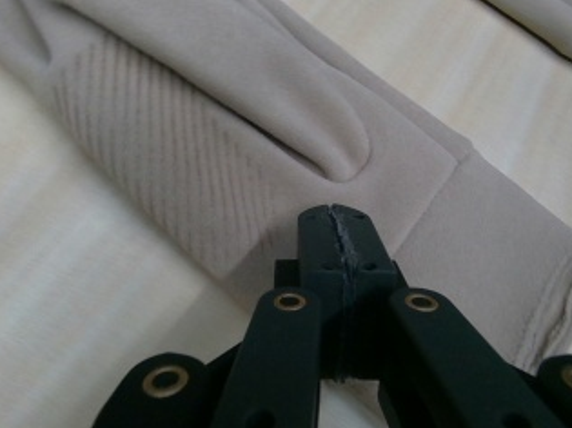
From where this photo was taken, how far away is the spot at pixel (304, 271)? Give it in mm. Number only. 78
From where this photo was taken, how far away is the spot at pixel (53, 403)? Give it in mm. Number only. 93
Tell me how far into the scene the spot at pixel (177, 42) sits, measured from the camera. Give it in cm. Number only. 10.6
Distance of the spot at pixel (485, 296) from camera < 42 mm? No
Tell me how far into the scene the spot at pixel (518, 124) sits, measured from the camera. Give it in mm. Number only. 151
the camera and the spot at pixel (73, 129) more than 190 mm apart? No
